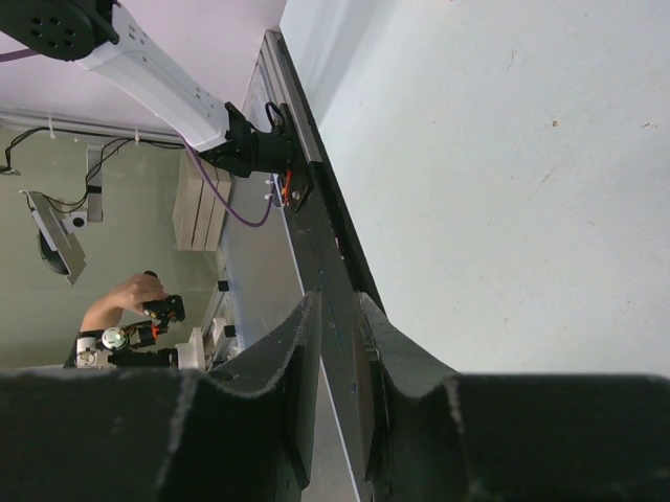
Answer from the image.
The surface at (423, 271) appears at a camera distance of 0.393 metres.
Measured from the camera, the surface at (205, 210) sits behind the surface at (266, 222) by 0.213 metres.
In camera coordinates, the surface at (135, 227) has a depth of 1.111 metres.
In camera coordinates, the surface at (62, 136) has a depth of 0.911 metres.
